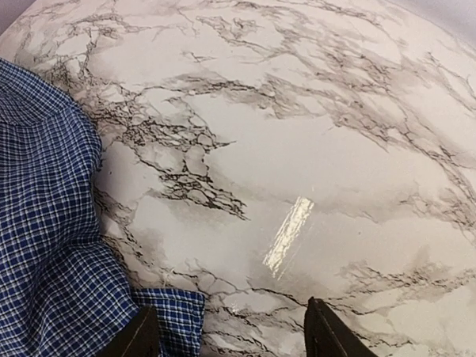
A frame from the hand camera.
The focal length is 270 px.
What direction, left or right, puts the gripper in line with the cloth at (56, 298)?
left
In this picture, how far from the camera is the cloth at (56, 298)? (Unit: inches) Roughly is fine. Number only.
5
